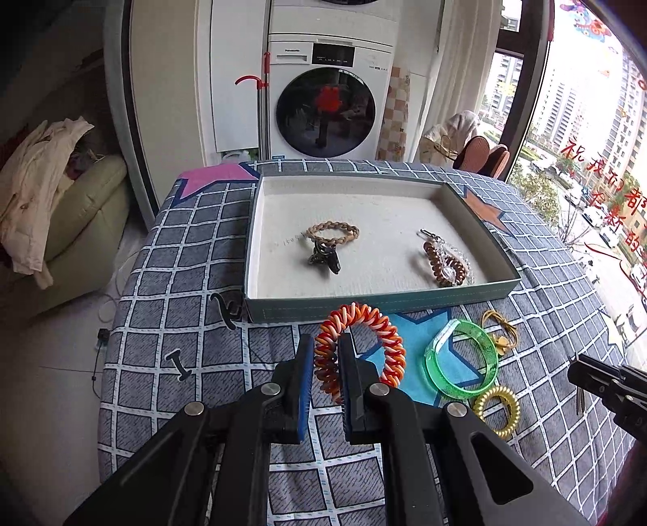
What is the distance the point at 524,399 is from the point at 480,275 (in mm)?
160

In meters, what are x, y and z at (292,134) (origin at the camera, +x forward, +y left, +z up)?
(1.088, 0.167, 0.703)

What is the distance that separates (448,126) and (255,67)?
90.0cm

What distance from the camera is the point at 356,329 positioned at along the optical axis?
209 mm

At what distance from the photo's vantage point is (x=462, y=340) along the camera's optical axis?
0.208 meters

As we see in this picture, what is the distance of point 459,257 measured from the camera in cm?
26.2

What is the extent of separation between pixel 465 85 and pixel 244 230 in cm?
124.1

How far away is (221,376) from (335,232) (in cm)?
19.6

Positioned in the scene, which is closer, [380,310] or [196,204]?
[380,310]

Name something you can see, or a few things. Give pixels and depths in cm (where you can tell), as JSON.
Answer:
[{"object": "spiral bracelet", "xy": [360, 348]}, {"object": "braided band", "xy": [333, 233]}, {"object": "tray", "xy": [376, 302]}, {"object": "checked cloth", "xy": [170, 283], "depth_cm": 22.7}]

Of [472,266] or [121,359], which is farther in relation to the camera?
[472,266]

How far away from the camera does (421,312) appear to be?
0.228m

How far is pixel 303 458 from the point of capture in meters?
0.136

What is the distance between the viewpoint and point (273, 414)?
6.9 cm

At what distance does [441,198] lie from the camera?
36.4cm

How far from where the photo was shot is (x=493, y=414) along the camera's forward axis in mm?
158

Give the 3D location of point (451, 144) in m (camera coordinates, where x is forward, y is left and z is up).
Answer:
(0.859, -0.532, 0.565)

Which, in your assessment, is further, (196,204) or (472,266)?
(196,204)
